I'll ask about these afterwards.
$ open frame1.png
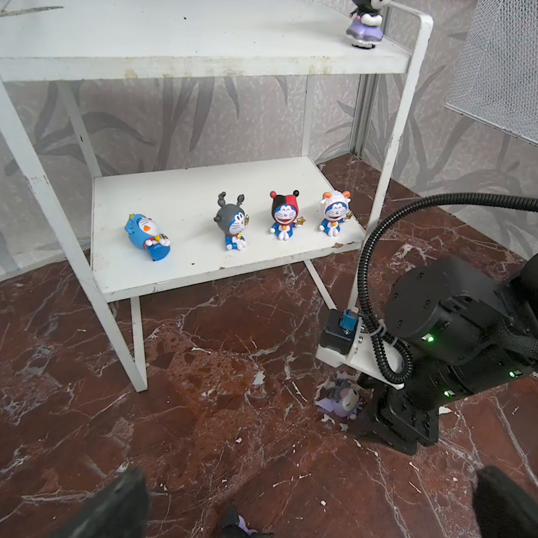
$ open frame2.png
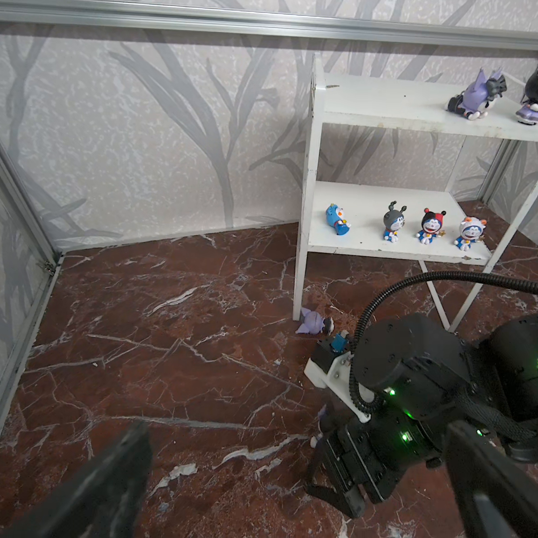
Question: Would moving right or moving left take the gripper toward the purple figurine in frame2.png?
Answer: Right.

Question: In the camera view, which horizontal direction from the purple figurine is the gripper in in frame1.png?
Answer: Left.

